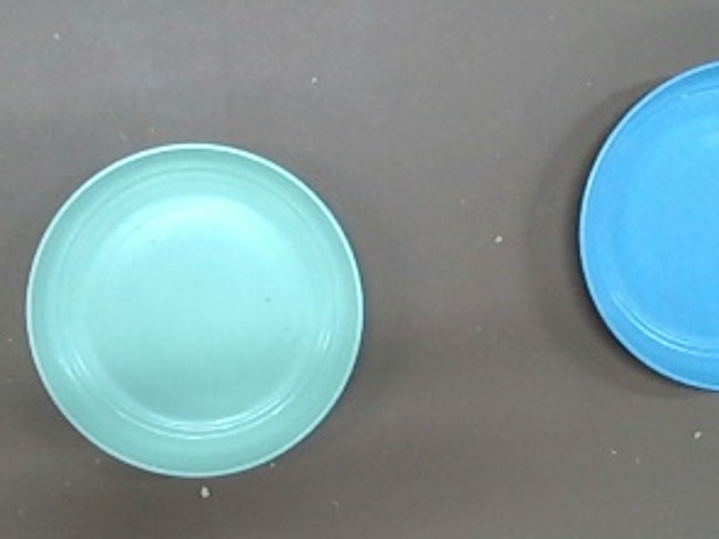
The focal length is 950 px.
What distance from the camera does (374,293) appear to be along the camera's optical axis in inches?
23.23

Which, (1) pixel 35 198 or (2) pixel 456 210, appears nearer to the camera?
(1) pixel 35 198

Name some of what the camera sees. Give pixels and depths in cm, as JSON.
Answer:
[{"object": "pale green plate", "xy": [196, 308], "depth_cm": 56.9}]

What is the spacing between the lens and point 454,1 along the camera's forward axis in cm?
58.0

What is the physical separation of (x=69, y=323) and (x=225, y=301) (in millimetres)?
95

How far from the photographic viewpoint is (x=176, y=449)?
0.57 meters

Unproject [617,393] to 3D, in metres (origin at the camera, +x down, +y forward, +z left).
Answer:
(0.078, 0.617, -0.160)

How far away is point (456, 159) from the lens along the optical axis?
589 mm

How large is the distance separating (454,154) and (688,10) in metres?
0.17

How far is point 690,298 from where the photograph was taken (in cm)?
60.7

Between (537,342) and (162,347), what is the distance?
23.3 centimetres

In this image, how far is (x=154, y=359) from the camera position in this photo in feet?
1.86

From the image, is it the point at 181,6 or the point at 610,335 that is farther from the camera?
the point at 610,335

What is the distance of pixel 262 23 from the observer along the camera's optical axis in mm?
565

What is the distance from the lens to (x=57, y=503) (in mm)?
575

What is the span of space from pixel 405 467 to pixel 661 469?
16.3cm

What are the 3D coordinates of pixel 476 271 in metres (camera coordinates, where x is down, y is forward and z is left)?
(0.002, 0.597, -0.070)
